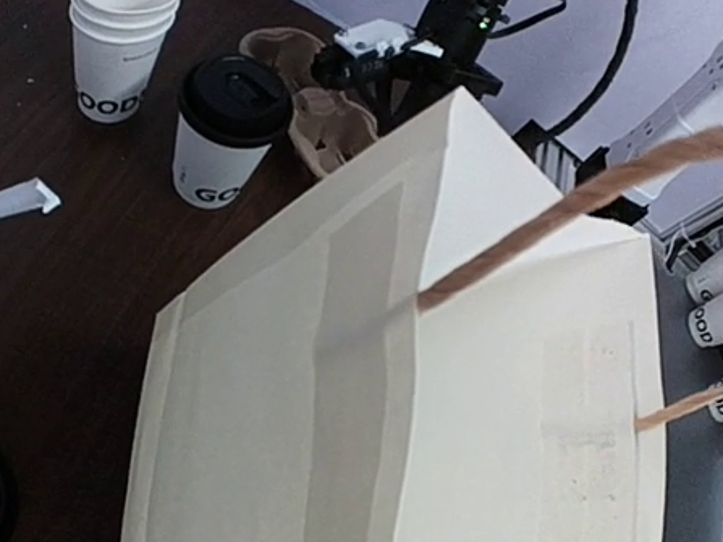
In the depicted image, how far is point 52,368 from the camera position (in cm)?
34.7

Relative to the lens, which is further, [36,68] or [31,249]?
[36,68]

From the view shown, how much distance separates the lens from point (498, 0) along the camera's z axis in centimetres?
37.8

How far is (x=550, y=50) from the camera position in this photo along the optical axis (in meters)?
0.668

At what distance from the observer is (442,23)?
15.55 inches

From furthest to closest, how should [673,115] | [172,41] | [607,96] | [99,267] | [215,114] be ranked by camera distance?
[607,96]
[172,41]
[673,115]
[99,267]
[215,114]

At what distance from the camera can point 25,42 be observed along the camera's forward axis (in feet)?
1.498

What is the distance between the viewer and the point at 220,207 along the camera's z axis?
472mm

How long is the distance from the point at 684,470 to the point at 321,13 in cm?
79.6

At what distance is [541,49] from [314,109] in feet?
1.159

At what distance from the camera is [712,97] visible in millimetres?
397

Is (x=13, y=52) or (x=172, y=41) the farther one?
(x=172, y=41)

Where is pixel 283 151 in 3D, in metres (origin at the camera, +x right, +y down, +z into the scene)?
(-0.077, -0.120, 0.533)

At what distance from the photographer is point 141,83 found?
43.5 cm

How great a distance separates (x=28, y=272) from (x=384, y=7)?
1.853ft

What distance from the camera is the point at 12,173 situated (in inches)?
15.57

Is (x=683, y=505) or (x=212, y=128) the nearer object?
(x=212, y=128)

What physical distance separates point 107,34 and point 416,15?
1.492ft

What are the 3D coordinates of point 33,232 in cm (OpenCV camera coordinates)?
(-26.2, -3.7, 38.3)

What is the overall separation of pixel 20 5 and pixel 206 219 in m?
0.347

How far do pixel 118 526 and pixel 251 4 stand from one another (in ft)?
1.937

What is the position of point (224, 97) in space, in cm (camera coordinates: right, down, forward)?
(-9.7, -12.4, 36.9)

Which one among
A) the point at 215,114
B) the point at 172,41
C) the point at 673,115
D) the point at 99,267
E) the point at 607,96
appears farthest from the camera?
the point at 607,96
